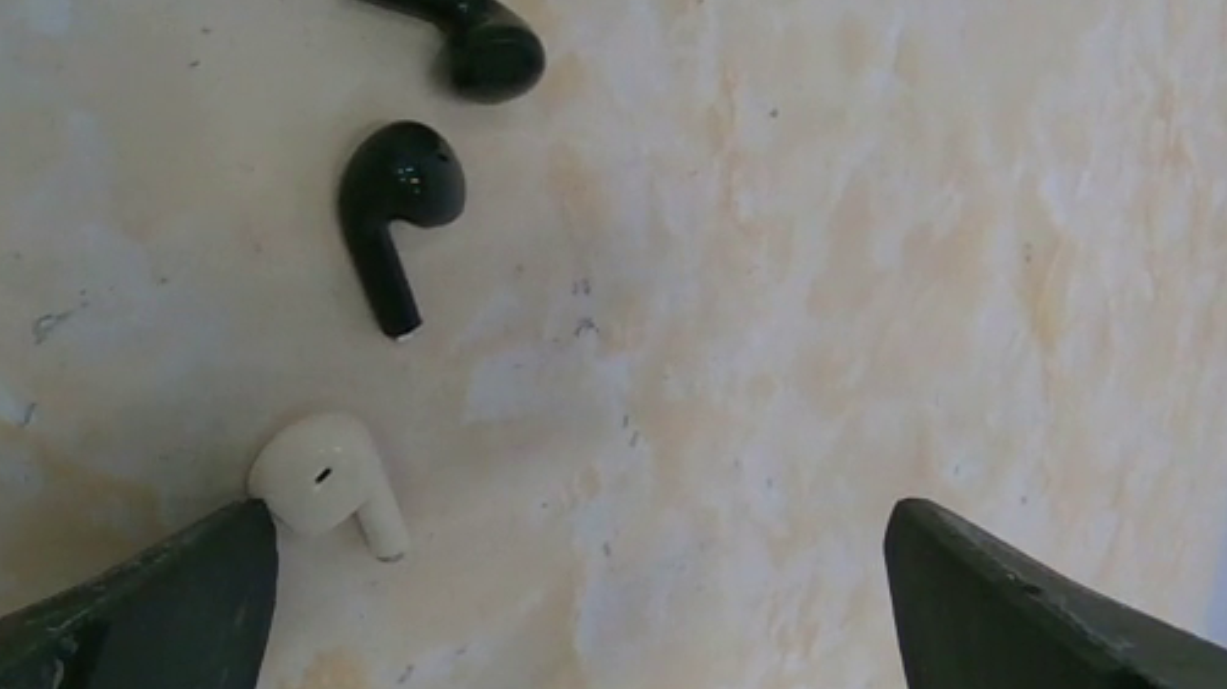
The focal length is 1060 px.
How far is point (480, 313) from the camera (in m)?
0.172
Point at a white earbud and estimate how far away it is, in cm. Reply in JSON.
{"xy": [321, 482], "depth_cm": 15.8}
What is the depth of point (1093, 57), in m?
0.304
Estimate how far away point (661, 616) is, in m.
0.224
